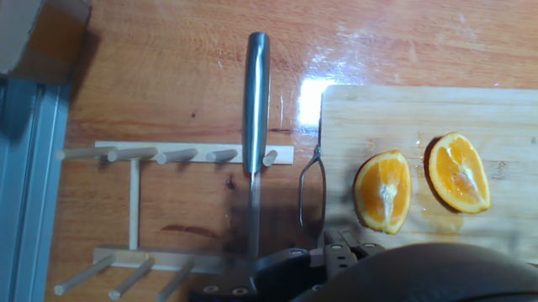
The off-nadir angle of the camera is 4°.
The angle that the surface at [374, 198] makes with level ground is 31°.
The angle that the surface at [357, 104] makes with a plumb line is 89°.
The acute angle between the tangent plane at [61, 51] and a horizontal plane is 86°.
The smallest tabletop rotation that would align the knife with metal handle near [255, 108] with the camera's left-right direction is 87°.
